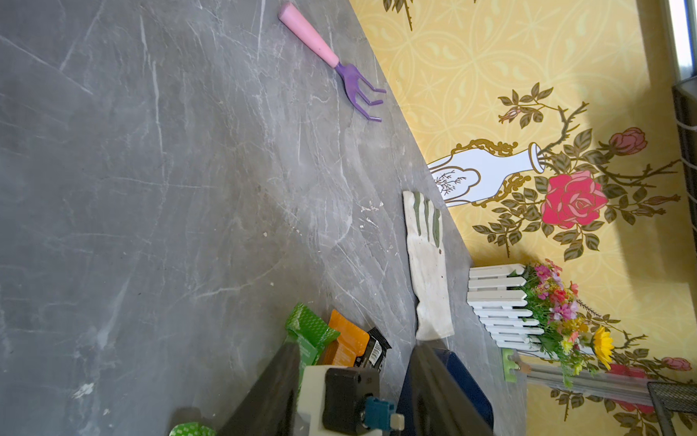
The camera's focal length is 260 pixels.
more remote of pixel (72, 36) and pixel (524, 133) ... pixel (524, 133)
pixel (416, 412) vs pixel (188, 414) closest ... pixel (416, 412)
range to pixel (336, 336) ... 29.4 centimeters
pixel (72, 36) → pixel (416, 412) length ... 32.8 centimeters
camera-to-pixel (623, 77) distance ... 39.7 centimeters
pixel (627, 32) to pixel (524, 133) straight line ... 17.9 centimeters
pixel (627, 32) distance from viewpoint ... 37.0 centimeters
